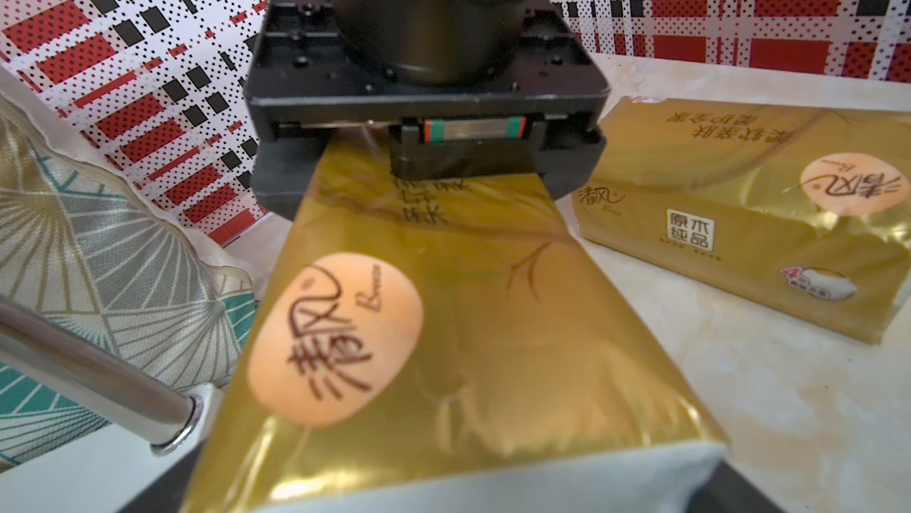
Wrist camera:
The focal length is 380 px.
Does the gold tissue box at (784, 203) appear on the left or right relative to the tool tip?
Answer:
Right.
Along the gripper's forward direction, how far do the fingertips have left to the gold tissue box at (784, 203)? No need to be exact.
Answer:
9 cm.
